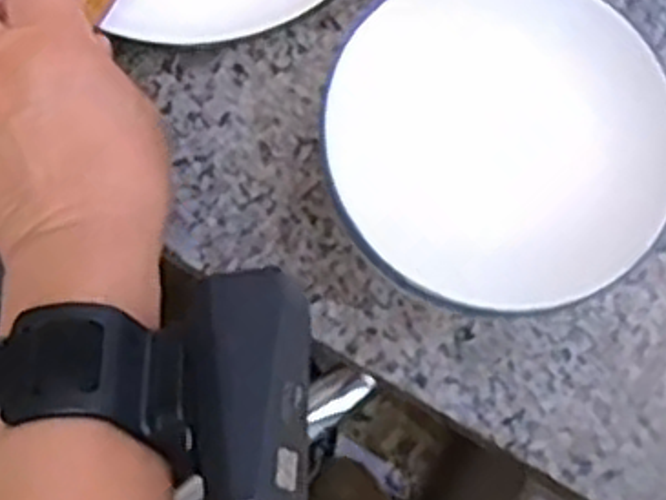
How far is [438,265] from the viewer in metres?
0.39

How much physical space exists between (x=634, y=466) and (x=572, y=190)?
123 millimetres

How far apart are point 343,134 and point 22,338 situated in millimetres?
136

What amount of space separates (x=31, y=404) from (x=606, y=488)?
24.2 cm

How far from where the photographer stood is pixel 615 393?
46.0cm

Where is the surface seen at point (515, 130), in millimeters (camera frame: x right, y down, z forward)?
(65, -43, 400)

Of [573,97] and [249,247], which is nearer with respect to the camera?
[573,97]

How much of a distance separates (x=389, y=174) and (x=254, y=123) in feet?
0.33

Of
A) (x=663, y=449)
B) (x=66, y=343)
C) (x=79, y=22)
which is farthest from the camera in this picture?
(x=663, y=449)

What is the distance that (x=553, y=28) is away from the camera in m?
0.40

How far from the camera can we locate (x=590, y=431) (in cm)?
45.7

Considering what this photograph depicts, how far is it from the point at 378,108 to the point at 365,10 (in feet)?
0.34

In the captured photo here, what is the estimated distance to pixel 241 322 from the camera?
325 mm

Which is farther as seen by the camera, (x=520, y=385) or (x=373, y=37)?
(x=520, y=385)

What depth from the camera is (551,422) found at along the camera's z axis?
0.46 metres

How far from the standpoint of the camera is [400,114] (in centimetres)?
39.6

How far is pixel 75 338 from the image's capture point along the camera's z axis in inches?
12.39

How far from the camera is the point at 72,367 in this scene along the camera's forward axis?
0.31 meters

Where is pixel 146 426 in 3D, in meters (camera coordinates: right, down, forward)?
(-0.053, 0.050, 0.317)

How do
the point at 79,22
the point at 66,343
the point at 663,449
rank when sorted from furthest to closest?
the point at 663,449 → the point at 79,22 → the point at 66,343

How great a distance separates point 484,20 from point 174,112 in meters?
0.14

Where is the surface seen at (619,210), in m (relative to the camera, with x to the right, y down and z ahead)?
(0.099, -0.014, 0.397)
